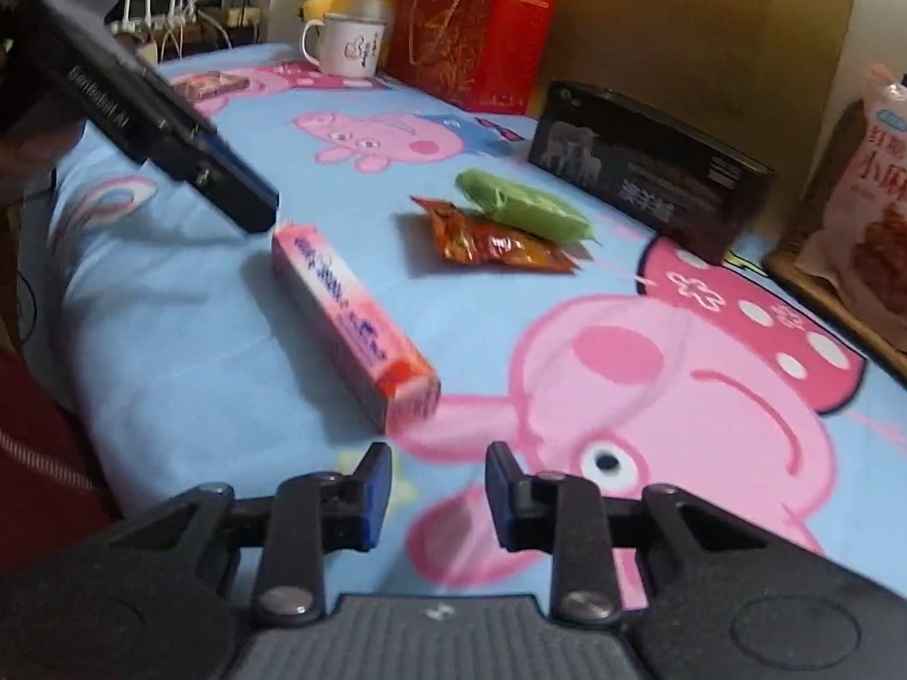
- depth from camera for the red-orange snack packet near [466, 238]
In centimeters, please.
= 27.4
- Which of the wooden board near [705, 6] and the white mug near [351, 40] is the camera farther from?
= white mug
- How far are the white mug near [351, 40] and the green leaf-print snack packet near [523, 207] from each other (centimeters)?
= 46.2
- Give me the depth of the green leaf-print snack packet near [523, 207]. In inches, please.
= 11.4
